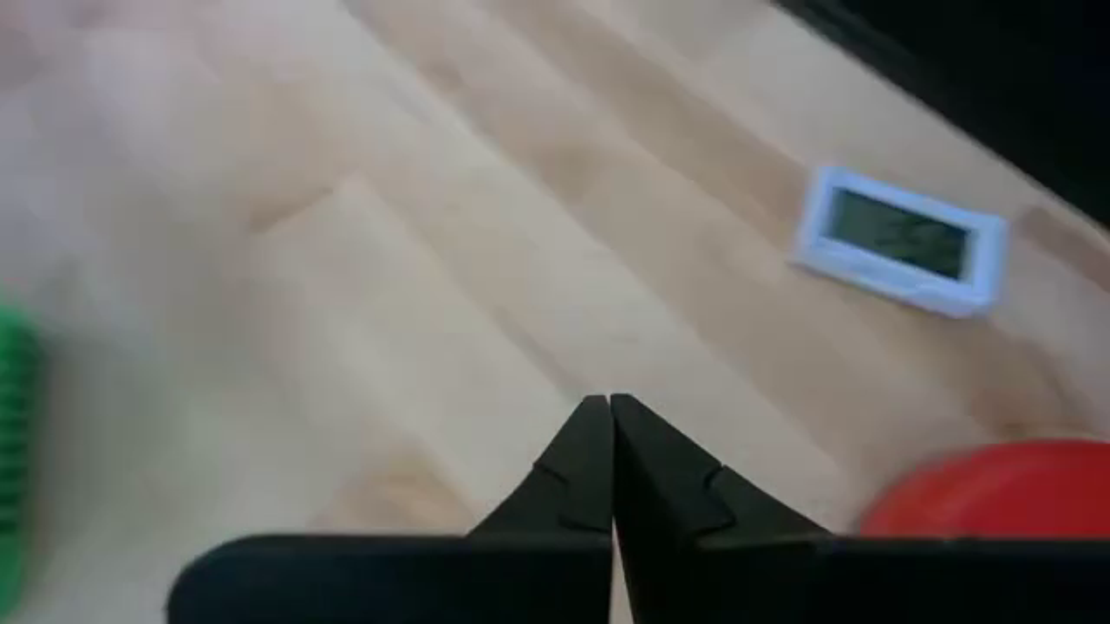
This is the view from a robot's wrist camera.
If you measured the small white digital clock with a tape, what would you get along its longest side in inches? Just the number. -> 2.5
